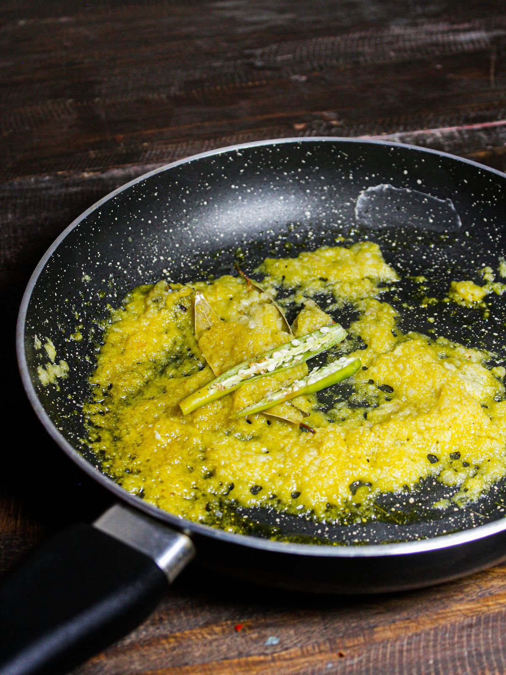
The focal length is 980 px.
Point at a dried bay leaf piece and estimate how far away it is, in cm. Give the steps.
Position in the image: (266, 295)
Endpoints: (235, 263), (293, 334)
Apparent size = sqrt((293 - 235)^2 + (334 - 263)^2) = 92 px
True size ≈ 4.1 cm
Depth = focal length * true size / apparent size = 980 * 4.1 / 92 = 43.7 cm
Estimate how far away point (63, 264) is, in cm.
41.7
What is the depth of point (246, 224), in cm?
47.6
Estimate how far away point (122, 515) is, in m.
0.317
